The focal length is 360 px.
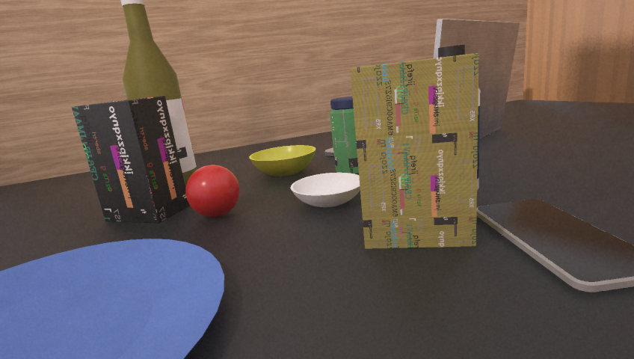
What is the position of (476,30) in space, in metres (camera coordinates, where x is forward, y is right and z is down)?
(0.588, 0.261, -0.244)

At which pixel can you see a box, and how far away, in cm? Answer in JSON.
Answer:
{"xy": [418, 151], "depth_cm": 30.3}

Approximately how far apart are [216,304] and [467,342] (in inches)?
6.44

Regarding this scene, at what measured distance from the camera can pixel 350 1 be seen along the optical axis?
0.977m

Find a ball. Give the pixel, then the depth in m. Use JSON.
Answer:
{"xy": [212, 191], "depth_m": 0.432}

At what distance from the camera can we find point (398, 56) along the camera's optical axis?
1061 mm

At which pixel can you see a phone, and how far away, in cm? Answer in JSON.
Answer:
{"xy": [564, 244], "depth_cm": 29.2}

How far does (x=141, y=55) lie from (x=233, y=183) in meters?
0.237

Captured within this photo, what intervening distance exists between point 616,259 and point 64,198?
77.1 centimetres

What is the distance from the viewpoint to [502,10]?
114.1 cm

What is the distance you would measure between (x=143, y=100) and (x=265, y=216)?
20.7 centimetres

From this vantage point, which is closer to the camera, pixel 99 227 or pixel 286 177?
pixel 99 227

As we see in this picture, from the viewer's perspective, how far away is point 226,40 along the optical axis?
0.897 meters

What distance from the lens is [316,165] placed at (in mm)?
670

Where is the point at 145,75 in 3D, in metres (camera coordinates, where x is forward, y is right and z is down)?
(0.505, -0.241, -0.145)

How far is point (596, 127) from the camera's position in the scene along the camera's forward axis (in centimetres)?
71.4

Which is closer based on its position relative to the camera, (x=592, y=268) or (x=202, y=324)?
(x=202, y=324)

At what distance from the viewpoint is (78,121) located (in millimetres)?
458

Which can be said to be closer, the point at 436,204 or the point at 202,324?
the point at 202,324

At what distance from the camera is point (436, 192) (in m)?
0.311
